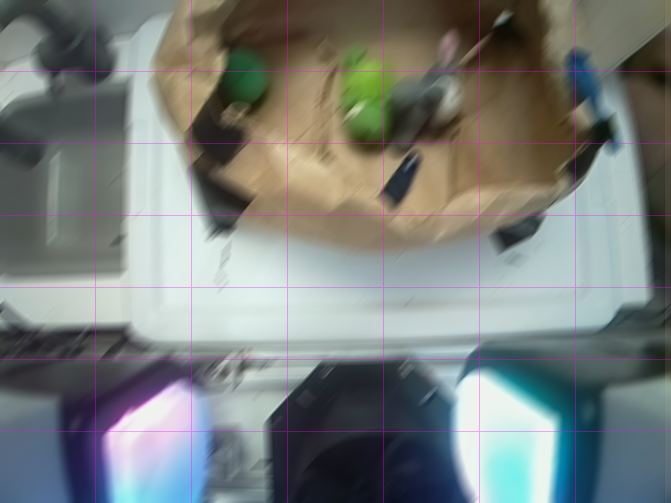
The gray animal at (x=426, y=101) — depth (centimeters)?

About 24.0 cm.

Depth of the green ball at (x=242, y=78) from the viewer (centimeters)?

About 25.9 cm.

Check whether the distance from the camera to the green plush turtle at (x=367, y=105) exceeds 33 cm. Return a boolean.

False

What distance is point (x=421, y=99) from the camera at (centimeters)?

About 23.7 cm.

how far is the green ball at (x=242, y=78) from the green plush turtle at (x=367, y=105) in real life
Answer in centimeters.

About 9.7 cm.

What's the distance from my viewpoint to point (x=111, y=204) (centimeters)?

About 30.8 cm.

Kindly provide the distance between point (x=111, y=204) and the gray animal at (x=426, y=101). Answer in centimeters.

About 28.1 cm.

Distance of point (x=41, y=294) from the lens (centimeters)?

About 29.6 cm.

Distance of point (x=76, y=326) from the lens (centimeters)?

About 29.2 cm.

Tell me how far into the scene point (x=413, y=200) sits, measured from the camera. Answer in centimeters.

About 27.7 cm.

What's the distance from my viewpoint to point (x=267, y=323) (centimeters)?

About 28.0 cm.

